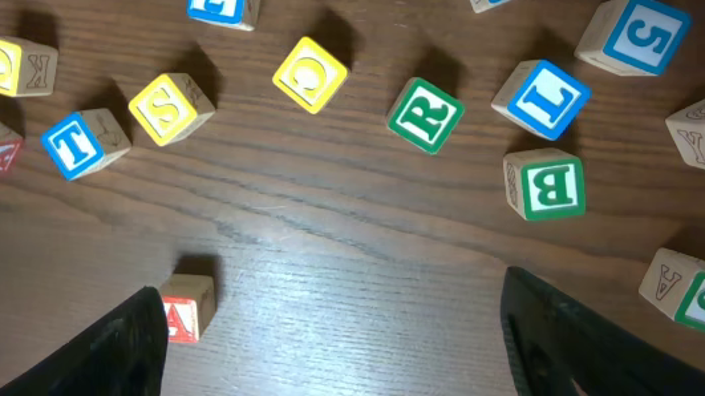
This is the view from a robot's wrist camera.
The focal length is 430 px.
Input: Which vertical rule-of-thirds line is the block at (637, 28) nearer to: left or right?
Output: Right.
Input: If the image were rotated a full 360 degrees, which side would the block at (637, 28) be on, left or right?
Output: Right.
Input: Reading the photo row by row from the bottom, which of the cube at (700, 295) or the block at (637, 28) would you reach first?
Output: The cube.
Input: Ranking the objects by how close they appear to the image's bottom edge, closest first, does the cube at (700, 295) rank above the block at (637, 28)?
Output: Yes.
Input: If you stood beside the camera facing the same way as the lens, which side is the cube at (700, 295) on, right or left?
Output: Right.
